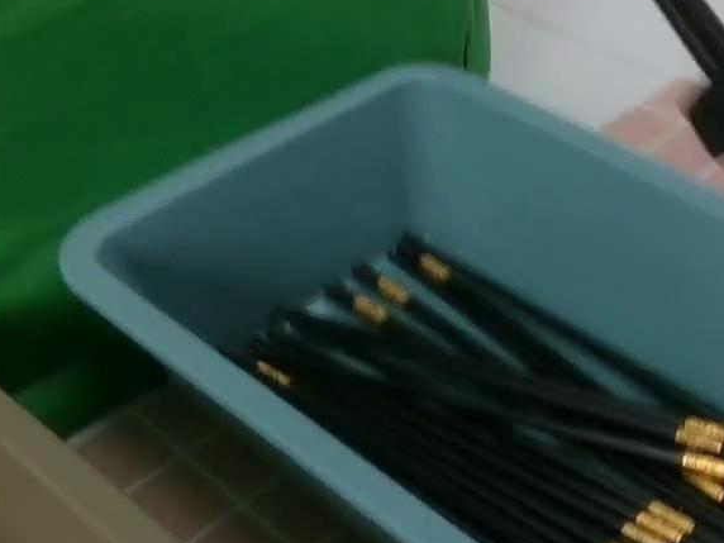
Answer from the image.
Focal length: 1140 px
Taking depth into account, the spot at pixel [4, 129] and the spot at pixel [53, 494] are 13.2 cm apart.
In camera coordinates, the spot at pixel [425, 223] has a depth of 58.6 cm.
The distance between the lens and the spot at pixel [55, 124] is 42.9 cm.
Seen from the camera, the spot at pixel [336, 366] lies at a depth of 51.8 cm.
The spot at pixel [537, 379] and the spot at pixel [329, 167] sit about 13.5 cm from each other.
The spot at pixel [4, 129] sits 41.3 cm from the camera.
